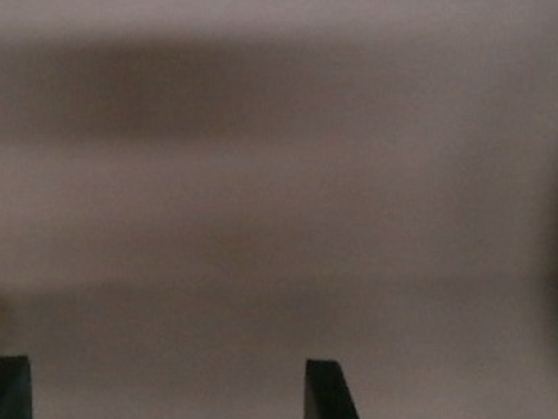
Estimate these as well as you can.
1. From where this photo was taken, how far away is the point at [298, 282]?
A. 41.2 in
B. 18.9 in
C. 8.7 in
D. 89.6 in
C.
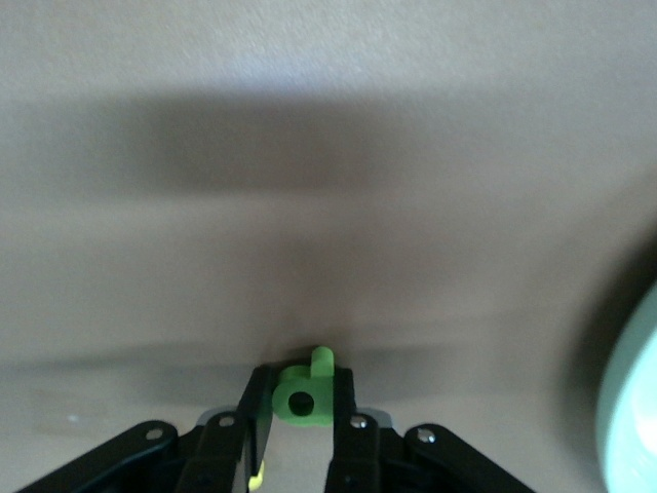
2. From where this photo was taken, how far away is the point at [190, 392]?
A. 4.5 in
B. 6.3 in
B.
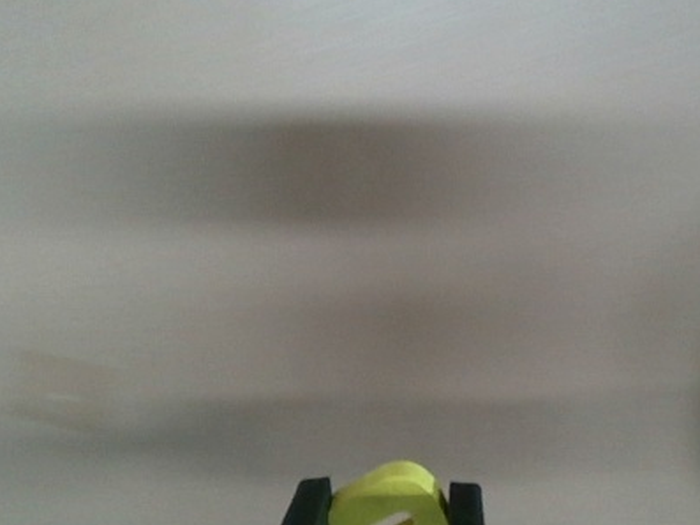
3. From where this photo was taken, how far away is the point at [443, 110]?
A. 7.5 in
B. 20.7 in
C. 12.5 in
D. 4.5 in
A.
